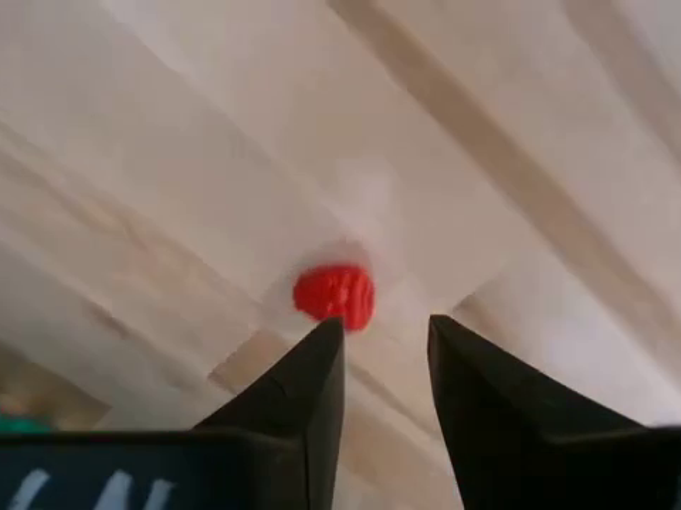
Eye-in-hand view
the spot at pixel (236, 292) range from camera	16.8 centimetres
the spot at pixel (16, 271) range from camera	16.7 centimetres
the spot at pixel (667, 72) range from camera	12.8 centimetres
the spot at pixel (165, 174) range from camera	14.8 centimetres
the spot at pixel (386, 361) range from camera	18.1 centimetres
